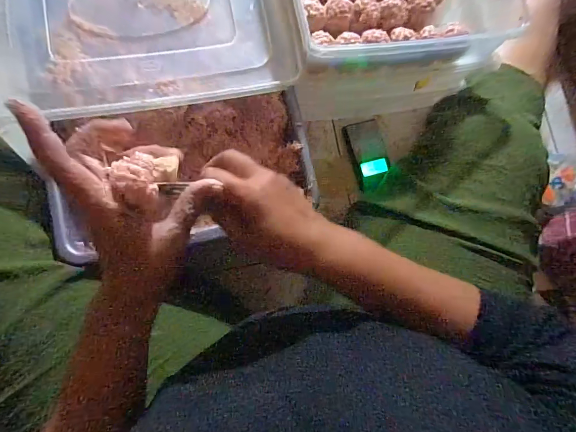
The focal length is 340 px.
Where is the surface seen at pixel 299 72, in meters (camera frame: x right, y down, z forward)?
(0.014, -0.175, 0.421)

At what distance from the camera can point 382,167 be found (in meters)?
0.574

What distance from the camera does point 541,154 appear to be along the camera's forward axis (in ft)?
1.494

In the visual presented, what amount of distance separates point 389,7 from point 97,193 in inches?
16.19

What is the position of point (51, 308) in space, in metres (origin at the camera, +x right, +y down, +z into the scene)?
(-0.249, 0.097, 0.354)

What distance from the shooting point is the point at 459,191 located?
0.445 m

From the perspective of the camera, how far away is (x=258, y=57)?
0.430m

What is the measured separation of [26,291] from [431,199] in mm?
488

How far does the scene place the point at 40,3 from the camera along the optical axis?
415 mm

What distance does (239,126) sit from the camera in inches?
18.82

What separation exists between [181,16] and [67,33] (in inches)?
5.29

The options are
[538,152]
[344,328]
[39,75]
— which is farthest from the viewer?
[538,152]

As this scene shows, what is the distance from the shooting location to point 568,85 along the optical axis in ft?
2.036

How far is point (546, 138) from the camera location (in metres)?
0.646

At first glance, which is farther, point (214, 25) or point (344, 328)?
point (214, 25)

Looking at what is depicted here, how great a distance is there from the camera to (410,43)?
419 millimetres

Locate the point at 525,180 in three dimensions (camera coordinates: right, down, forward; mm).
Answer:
(300, -45, 436)

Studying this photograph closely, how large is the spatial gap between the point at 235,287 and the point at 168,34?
0.326 m

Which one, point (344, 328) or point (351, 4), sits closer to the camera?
point (344, 328)

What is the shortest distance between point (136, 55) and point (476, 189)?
0.455 metres

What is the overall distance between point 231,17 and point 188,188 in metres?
0.294

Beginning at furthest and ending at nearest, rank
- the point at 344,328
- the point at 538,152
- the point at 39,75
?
the point at 538,152 → the point at 39,75 → the point at 344,328
